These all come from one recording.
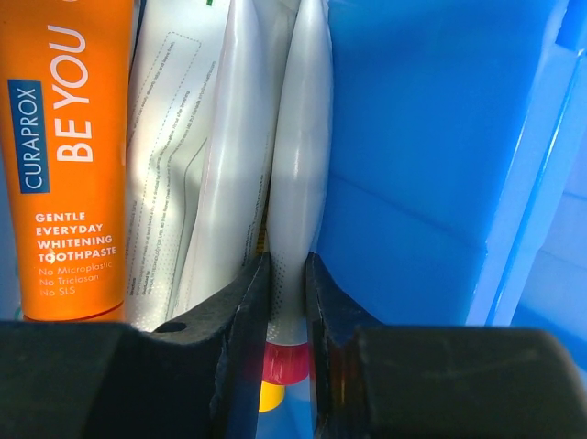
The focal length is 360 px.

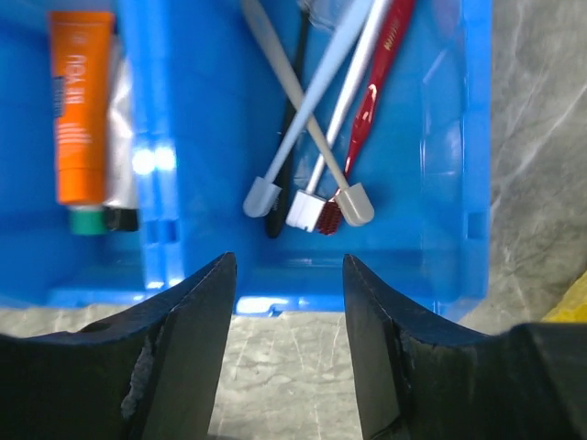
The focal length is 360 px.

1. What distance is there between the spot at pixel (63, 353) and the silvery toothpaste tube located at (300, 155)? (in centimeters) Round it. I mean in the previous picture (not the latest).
10
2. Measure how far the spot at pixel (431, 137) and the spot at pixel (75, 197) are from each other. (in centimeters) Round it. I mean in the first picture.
11
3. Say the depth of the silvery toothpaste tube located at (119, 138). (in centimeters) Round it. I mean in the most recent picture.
27
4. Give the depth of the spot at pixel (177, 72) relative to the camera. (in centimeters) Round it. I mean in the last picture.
18
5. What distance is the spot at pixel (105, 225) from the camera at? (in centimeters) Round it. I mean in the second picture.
29
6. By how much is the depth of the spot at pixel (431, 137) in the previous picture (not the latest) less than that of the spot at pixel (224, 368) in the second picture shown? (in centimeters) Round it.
21
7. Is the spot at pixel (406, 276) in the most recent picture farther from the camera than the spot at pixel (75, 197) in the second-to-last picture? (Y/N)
Y
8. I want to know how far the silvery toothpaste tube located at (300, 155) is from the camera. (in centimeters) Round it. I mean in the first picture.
13
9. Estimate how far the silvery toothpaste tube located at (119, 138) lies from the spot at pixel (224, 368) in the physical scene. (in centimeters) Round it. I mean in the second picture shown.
21
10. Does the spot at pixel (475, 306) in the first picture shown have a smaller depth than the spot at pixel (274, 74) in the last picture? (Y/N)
Y
